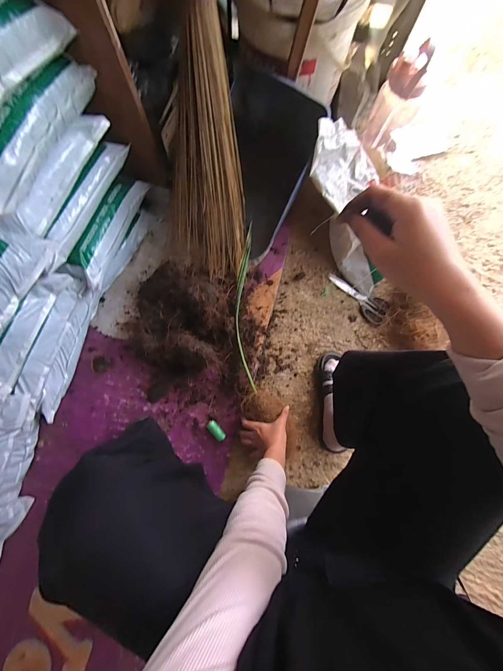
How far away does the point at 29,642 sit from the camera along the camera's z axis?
0.67m

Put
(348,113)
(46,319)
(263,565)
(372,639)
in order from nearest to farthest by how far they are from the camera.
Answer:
(263,565)
(372,639)
(46,319)
(348,113)

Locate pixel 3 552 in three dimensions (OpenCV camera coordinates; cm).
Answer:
(-60.0, 52.6, 67.7)

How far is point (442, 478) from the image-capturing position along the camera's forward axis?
396mm

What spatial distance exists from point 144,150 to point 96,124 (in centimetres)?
12.2

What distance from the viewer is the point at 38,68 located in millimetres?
441

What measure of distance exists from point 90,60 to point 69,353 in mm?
597

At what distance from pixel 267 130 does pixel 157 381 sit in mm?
732

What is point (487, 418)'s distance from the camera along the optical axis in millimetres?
255

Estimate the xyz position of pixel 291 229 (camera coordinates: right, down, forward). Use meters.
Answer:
(0.119, -0.317, 0.847)

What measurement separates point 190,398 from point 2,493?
1.515 feet

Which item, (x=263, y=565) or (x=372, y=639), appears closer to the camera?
(x=263, y=565)

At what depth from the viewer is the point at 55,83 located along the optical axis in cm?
47.4

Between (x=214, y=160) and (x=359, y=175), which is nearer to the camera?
(x=214, y=160)

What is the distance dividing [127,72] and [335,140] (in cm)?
47.5

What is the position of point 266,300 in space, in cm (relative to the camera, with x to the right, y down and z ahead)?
(4.3, -9.9, 80.8)

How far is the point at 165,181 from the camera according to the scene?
763mm

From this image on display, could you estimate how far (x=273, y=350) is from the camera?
78.2 cm

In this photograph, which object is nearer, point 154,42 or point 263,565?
point 263,565

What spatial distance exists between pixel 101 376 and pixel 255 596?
623 millimetres

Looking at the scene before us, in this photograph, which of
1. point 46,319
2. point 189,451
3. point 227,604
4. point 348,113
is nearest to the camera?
point 227,604

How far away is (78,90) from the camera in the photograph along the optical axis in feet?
1.67

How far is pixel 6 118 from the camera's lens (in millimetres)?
431
